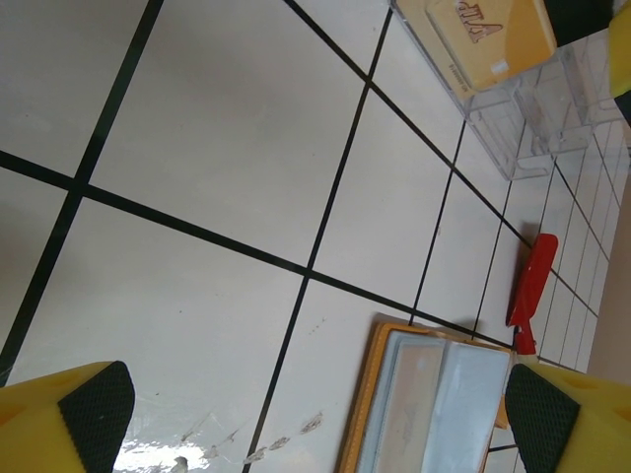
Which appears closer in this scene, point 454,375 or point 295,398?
point 295,398

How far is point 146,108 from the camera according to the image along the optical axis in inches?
4.86

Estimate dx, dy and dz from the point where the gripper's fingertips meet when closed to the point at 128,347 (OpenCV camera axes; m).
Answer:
(-0.063, 0.002, 0.035)

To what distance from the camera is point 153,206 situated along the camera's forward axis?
0.422 ft

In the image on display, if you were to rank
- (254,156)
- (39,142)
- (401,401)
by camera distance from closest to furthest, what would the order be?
(39,142), (254,156), (401,401)

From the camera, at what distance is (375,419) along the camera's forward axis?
0.216 m

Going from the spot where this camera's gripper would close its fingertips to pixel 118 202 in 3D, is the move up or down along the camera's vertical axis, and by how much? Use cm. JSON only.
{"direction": "up", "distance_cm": 4.5}

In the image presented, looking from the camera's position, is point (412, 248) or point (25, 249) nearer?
point (25, 249)

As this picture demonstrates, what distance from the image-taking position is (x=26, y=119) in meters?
0.103

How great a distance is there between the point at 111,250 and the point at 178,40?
7.2cm

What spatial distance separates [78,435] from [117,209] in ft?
0.223

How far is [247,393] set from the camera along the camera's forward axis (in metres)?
0.164

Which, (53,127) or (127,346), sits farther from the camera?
(127,346)

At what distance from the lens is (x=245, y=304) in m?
0.159

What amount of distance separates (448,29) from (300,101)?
0.104 metres

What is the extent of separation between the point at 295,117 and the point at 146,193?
0.071 meters

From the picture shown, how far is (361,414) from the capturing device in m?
0.211

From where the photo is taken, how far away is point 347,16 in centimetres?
17.9

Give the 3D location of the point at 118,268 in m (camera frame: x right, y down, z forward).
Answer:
(-0.062, 0.009, 0.123)

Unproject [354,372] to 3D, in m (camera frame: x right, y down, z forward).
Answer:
(0.022, 0.073, 0.212)

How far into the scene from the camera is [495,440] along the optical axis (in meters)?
0.380

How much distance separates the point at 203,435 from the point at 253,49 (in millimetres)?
150

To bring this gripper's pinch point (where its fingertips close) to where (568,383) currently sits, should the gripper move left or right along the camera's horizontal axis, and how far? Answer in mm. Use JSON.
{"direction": "right", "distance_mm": 49}

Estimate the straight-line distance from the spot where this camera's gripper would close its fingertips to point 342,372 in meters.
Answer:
0.119

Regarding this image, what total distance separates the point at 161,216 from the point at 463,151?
0.215 meters

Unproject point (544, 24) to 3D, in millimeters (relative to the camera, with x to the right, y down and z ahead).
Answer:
(121, -113, 203)

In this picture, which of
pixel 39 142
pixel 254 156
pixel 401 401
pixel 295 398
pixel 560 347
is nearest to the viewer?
pixel 39 142
